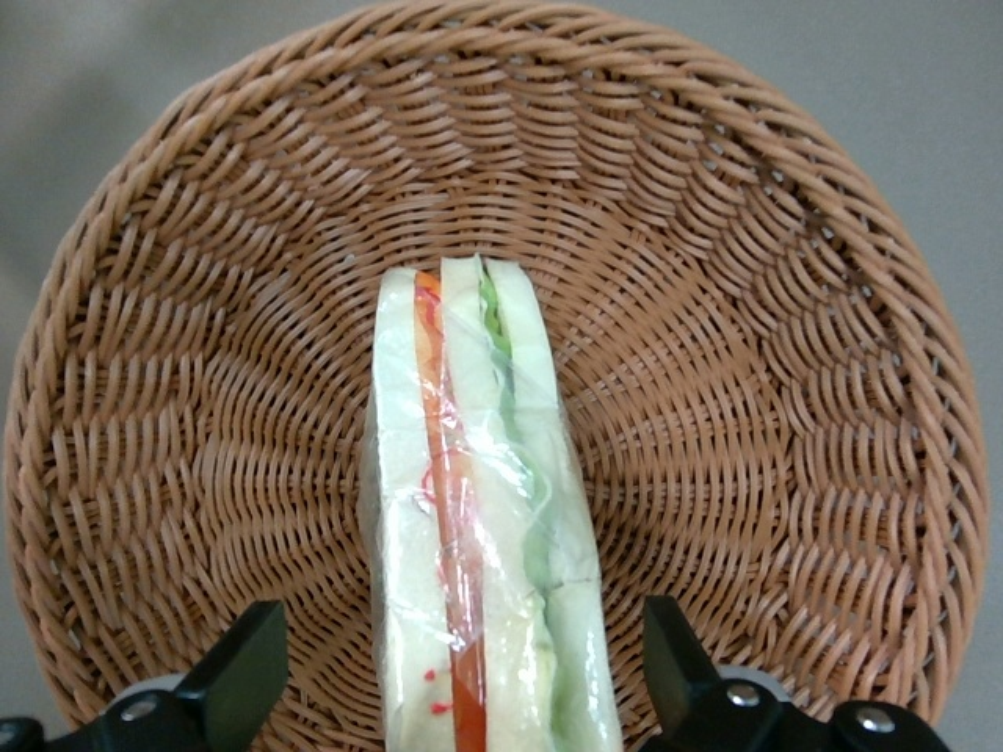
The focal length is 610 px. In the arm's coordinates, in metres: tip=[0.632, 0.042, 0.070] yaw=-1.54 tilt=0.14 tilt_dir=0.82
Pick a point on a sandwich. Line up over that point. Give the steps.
Sandwich: at (472, 535)
Where the gripper would land: (461, 579)
Error right in the image ≈ 0.007 m
Error up in the image ≈ 0.022 m
Image right, in the arm's axes = (cos(yaw), sin(yaw)) = (cos(-1.54), sin(-1.54)) = (0.031, -1.000)
Image up, in the arm's axes = (-sin(yaw), cos(yaw)) = (1.000, 0.031)
Move = error right × image right + error up × image up = 0.007 × (0.031, -1.000) + 0.022 × (1.000, 0.031) = (0.022, -0.006) m
Target = tip + move = (0.632, 0.042) + (0.022, -0.006) = (0.654, 0.036) m
Length of the move = √(0.022² + (-0.006)²) = 0.023 m
Lined up before moving (within 0.02 m)? 0.023 ≥ 0.02, so no
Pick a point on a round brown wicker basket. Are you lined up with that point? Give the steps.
Round brown wicker basket: at (753, 314)
Where the gripper would land: (461, 579)
Error right in the image ≈ 0.092 m
Error up in the image ≈ 0.072 m
Image right, in the arm's axes = (cos(yaw), sin(yaw)) = (cos(-1.54), sin(-1.54)) = (0.031, -1.000)
Image up, in the arm's axes = (-sin(yaw), cos(yaw)) = (1.000, 0.031)
Move = error right × image right + error up × image up = 0.092 × (0.031, -1.000) + 0.072 × (1.000, 0.031) = (0.075, -0.090) m
Target = tip + move = (0.632, 0.042) + (0.075, -0.090) = (0.707, -0.048) m
Length of the move = √(0.075² + (-0.090)²) = 0.117 m
Lined up (within 0.02 m)? 0.117 ≥ 0.02, so no
